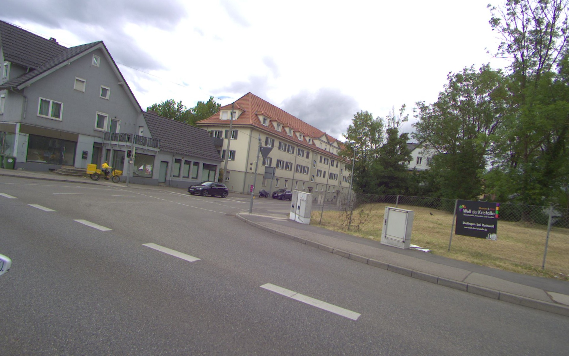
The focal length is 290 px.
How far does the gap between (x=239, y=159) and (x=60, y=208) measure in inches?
1268

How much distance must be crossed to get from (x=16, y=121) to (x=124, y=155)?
7.89 m

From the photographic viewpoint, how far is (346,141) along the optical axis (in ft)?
122

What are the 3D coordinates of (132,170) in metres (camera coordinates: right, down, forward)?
(-14.05, -1.38, 26.75)

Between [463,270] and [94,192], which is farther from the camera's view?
[94,192]

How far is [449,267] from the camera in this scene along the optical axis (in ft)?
22.5

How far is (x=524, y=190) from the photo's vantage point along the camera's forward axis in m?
20.0

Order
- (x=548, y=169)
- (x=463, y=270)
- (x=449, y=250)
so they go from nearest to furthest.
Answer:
(x=463, y=270) → (x=449, y=250) → (x=548, y=169)

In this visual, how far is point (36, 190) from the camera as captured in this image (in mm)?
13118

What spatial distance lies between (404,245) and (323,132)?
5655 centimetres

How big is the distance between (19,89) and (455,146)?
39.8 metres

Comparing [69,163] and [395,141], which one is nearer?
[69,163]

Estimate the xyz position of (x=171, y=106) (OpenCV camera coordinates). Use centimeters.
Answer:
(-1629, -1097, 4169)

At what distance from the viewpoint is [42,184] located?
1639cm

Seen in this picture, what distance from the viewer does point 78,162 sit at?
2660cm

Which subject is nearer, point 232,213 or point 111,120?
point 232,213

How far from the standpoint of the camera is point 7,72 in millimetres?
24826

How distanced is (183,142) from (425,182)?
30.1 metres

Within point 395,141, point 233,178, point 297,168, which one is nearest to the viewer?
point 395,141

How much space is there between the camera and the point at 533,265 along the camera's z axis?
7508 mm

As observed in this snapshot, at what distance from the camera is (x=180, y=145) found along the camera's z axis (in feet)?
105

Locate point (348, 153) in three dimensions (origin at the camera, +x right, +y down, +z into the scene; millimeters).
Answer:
(7826, -3872, 36381)

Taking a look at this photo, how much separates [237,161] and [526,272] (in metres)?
36.9
